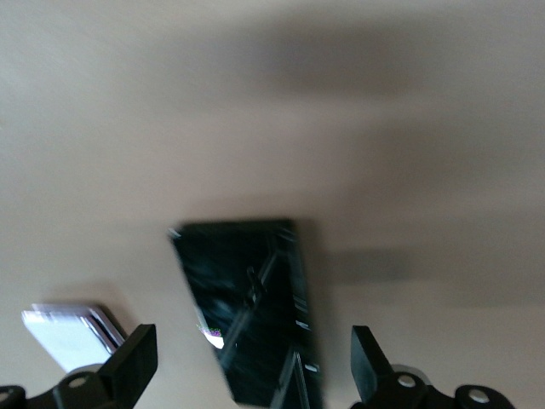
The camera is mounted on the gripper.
<question>Suppose a hand passes sideways just in front of the lens, blocking the pale lavender-white phone seen at (x=69, y=334) earlier than the slab seen at (x=247, y=307). From which side, left or right, did it enter? Return JSON.</question>
<answer>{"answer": "left"}</answer>
<question>Counting pixel columns from the left edge, does the slab seen at (x=247, y=307) sit in a lower-numbered column than the pale lavender-white phone seen at (x=69, y=334)? Return JSON.</question>
<answer>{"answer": "no"}</answer>
